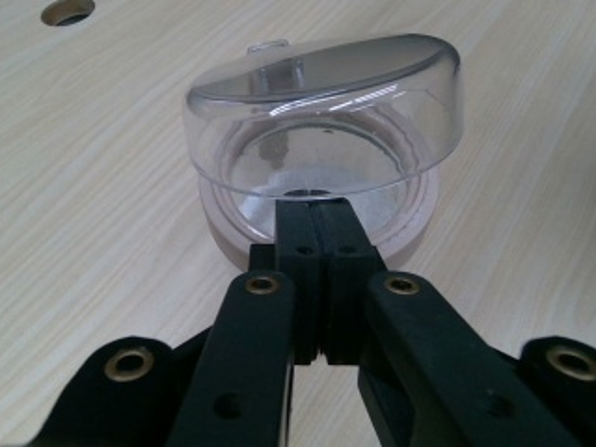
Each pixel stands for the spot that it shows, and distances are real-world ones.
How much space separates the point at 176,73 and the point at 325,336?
27.9 centimetres

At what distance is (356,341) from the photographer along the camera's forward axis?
0.084 m

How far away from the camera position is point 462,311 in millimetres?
203

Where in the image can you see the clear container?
(325, 140)

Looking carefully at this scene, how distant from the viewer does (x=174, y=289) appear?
210 mm

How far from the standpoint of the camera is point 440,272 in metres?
0.215

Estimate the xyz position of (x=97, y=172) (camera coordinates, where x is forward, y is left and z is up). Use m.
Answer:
(0.254, 0.129, 0.033)

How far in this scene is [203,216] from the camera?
9.23 inches

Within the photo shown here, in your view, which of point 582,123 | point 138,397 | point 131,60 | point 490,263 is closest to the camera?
point 138,397

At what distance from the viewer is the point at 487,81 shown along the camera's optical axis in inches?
11.67

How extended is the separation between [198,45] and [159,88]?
0.057 m

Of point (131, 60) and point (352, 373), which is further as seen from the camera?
point (131, 60)

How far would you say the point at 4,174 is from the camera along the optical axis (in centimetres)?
25.4

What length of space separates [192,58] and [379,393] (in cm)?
30.7

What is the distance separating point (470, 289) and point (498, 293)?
1.4cm

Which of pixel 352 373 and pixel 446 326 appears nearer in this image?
pixel 446 326

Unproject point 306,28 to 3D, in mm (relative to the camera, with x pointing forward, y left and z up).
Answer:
(334, -7, 162)

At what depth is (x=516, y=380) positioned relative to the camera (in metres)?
0.053
